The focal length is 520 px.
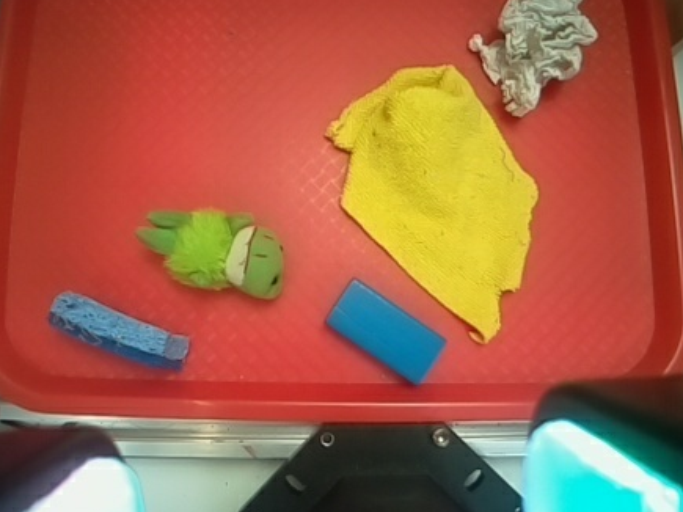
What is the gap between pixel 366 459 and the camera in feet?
0.922

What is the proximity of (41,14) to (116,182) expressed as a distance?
135 mm

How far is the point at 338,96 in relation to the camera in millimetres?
335

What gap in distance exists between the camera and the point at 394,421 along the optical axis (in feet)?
0.970

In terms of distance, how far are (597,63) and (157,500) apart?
1.301 ft

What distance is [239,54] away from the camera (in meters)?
0.337

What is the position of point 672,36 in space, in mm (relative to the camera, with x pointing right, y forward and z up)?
(221, 328, 146)

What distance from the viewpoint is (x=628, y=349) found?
0.321 meters

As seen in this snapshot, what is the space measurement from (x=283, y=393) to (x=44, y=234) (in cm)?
18.3

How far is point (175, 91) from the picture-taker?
13.16 inches

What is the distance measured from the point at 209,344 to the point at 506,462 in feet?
0.628

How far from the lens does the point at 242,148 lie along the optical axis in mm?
331

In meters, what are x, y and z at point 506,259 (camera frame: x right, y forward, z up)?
(0.102, 0.320, -0.002)

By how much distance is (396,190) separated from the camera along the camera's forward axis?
32.5cm

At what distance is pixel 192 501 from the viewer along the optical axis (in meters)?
0.304

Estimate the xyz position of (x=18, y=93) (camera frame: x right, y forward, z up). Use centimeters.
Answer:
(-21.4, 32.9, 10.8)

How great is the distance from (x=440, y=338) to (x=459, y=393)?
34 mm
